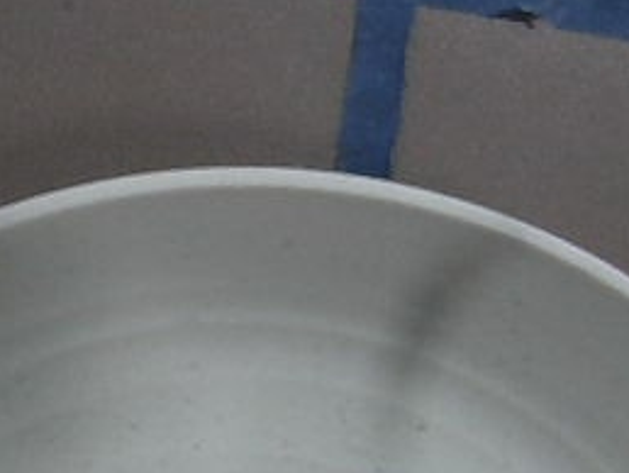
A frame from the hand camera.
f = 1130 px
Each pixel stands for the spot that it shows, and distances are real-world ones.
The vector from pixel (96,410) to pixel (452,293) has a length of 5.6 cm.
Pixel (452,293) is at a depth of 17.1 cm.
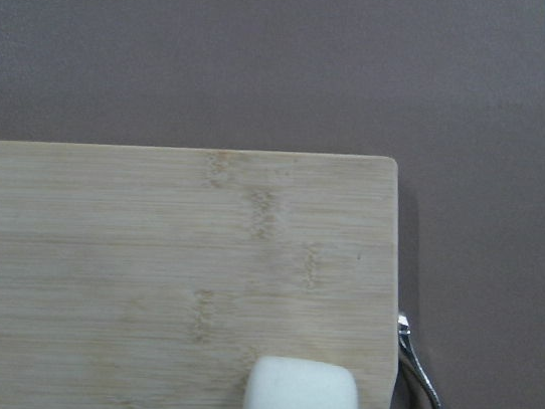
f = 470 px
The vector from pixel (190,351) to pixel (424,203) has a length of 11.0 cm.
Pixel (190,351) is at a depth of 16.8 cm.
